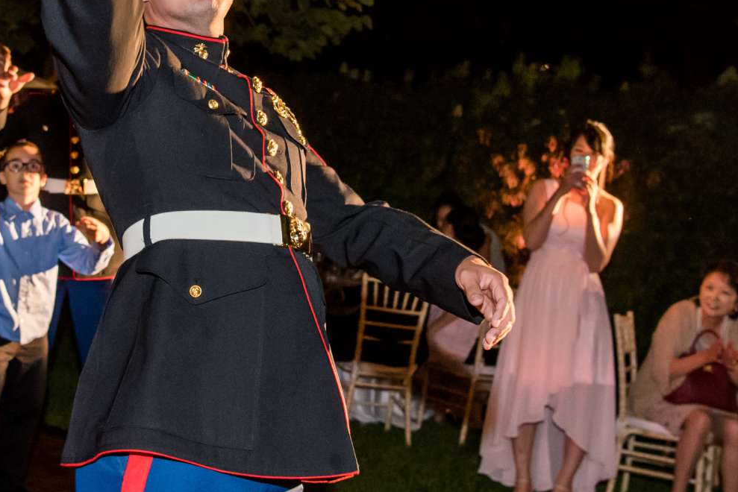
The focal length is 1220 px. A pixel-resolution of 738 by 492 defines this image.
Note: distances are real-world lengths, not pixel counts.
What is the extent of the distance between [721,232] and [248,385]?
616 cm

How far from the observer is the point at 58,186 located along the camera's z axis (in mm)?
4882

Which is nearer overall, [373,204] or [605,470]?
[373,204]

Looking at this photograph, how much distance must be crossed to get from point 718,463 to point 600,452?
3.90 feet

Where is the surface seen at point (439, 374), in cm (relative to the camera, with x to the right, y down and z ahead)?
(38, 73, 717)

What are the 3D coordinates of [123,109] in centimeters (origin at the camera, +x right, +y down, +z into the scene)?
(-33, -18, 158)

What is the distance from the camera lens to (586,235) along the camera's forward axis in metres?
5.42

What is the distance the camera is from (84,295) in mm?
4772

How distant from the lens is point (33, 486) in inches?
183

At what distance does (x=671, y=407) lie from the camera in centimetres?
574

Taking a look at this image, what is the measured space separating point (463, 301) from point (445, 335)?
5.17 meters

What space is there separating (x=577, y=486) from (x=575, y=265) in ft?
3.15

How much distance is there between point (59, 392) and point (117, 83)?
585 centimetres

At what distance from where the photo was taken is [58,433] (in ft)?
18.5

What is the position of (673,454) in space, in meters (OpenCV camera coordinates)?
(1.45, 1.00, 6.31)

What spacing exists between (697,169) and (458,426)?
6.75 ft

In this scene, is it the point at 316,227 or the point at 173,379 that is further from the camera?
the point at 316,227

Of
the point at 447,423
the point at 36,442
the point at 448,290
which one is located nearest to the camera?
the point at 448,290

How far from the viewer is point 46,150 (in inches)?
191

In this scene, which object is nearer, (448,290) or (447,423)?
(448,290)

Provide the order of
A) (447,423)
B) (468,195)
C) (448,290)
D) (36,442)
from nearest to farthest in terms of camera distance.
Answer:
(448,290)
(36,442)
(447,423)
(468,195)

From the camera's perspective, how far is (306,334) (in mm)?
1709

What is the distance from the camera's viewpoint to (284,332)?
1.69 meters
